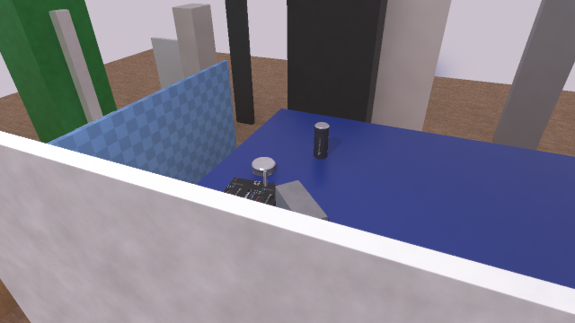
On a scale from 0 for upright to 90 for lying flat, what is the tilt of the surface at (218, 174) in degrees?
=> About 90 deg.
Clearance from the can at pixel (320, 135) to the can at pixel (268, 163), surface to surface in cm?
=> About 16.3 centimeters.
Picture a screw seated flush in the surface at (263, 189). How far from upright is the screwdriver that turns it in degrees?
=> About 1 deg.
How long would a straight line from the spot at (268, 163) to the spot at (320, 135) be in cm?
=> About 21.5 centimeters.
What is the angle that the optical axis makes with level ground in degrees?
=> About 32 deg.
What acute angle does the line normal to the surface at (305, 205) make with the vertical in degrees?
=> About 0 deg.
